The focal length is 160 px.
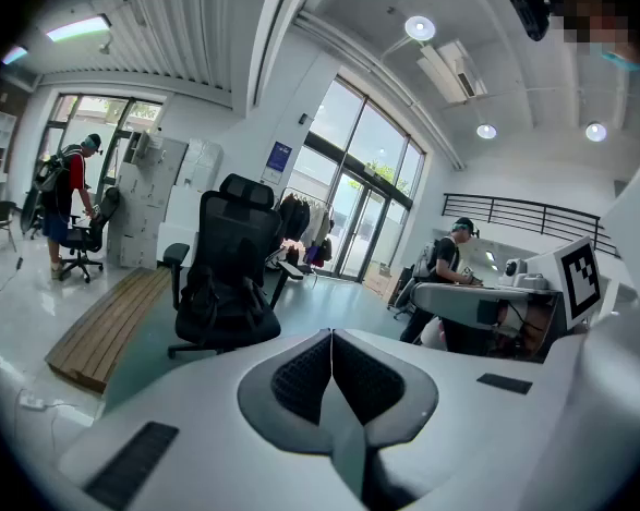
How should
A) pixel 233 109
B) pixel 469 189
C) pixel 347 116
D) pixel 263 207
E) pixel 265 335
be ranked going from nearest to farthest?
pixel 265 335 < pixel 263 207 < pixel 233 109 < pixel 347 116 < pixel 469 189

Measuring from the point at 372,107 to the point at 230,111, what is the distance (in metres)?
3.18

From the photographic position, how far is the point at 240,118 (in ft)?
6.39

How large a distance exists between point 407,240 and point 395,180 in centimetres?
166.9

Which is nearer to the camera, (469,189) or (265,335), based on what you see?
(265,335)

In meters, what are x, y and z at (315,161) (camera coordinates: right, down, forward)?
(-0.099, -1.820, 2.920)

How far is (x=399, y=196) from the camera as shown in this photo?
3.98m

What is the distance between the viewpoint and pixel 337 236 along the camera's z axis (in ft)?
11.82

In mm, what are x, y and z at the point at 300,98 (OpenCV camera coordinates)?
(-381, -2728, 2178)

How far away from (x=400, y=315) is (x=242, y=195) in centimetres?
302.5

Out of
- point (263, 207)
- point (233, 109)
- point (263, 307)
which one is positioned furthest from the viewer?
point (233, 109)

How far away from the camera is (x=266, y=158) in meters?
2.31

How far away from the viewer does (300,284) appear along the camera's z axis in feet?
9.49

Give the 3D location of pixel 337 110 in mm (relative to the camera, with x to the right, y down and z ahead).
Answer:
(328, -3031, 2726)

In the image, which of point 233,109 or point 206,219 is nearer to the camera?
point 206,219

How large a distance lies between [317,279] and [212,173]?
2648mm

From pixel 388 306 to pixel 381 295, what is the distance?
52.1 cm

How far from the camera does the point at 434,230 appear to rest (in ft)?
15.14

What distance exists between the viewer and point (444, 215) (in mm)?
4396

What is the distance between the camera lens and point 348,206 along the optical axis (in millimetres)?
3517

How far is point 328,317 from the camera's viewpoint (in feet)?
6.84

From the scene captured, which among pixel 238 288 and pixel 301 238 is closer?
pixel 238 288

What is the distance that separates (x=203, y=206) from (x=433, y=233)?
5.79 meters
